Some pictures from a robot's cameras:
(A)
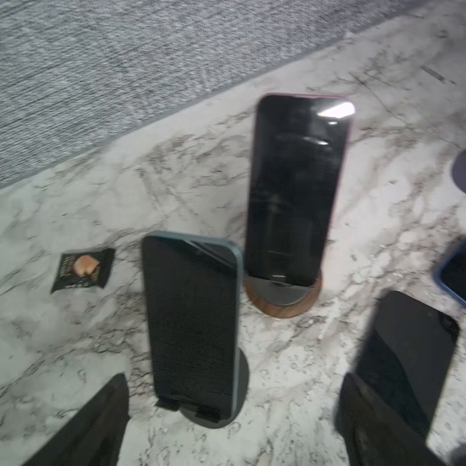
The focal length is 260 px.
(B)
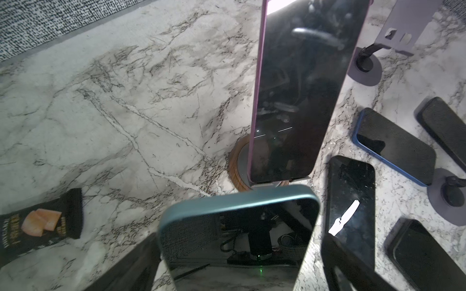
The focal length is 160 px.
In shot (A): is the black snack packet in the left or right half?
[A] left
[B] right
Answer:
A
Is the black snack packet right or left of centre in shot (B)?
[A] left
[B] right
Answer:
A
